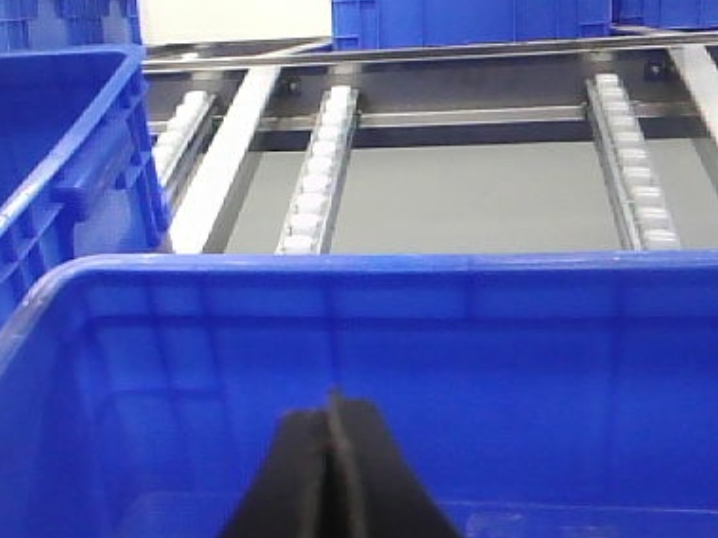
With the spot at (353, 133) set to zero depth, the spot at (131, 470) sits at -51.3 centimetres.
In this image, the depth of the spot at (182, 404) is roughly 51.4 centimetres.
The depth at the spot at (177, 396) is 51.2 centimetres.
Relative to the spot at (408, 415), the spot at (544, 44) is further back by 59.9 centimetres.
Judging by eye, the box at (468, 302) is 45.7 centimetres from the camera.
